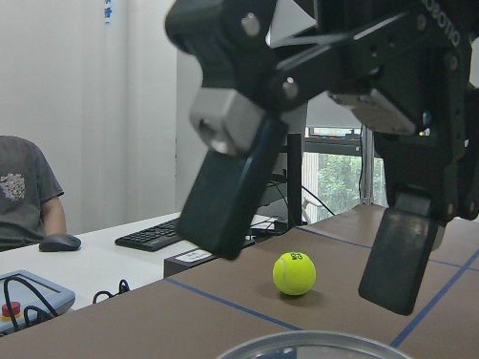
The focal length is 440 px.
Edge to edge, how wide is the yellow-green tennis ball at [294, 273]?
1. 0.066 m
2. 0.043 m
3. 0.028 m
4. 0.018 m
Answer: 1. 0.066 m
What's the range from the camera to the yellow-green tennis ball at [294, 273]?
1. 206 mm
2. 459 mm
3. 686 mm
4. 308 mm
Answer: 3. 686 mm
